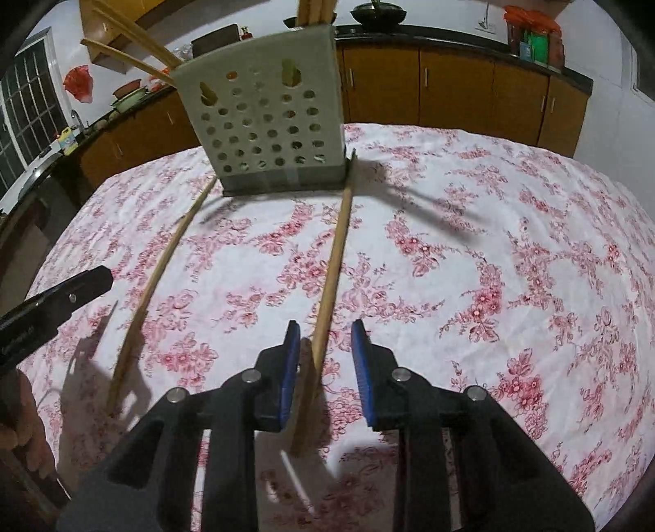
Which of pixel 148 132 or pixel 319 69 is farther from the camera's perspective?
pixel 148 132

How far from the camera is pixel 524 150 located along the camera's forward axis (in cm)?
25.4

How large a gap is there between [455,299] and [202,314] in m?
0.162

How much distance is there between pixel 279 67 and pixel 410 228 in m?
0.153

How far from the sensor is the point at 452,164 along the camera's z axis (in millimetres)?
231

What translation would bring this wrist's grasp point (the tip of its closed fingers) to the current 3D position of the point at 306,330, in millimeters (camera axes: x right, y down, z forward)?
(-12, -1, 9)

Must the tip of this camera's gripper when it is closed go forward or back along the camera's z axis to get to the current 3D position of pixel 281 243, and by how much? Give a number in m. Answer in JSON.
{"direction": "forward", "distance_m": 0.054}

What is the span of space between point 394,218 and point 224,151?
160mm

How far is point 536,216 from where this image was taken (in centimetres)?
17.1

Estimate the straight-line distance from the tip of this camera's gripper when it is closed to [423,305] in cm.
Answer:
5.8

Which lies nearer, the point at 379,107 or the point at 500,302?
the point at 500,302

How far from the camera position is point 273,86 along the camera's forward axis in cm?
14.6

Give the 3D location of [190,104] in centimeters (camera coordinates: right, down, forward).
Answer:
(-11.3, -13.6, 15.5)

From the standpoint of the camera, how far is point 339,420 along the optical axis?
0.105 meters

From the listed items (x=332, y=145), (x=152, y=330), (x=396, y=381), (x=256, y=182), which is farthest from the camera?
(x=256, y=182)

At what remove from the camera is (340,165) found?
204 mm

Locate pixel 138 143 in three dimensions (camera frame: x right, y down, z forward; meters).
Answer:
(-1.389, -0.921, 1.311)

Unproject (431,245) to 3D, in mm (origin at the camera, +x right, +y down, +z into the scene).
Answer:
(73, -15, 165)

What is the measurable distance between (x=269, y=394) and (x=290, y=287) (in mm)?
93

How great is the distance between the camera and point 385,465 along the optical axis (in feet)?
0.288

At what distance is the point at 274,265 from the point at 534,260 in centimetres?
19.5

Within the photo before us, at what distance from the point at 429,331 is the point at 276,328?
87mm

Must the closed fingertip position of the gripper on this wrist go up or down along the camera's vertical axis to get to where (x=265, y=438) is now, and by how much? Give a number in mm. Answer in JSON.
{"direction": "down", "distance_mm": 50}

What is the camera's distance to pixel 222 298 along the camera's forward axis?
0.522 ft

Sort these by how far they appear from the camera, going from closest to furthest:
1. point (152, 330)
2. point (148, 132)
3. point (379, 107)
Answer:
point (152, 330), point (379, 107), point (148, 132)

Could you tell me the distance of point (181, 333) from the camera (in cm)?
14.5

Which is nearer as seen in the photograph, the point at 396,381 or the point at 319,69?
the point at 396,381
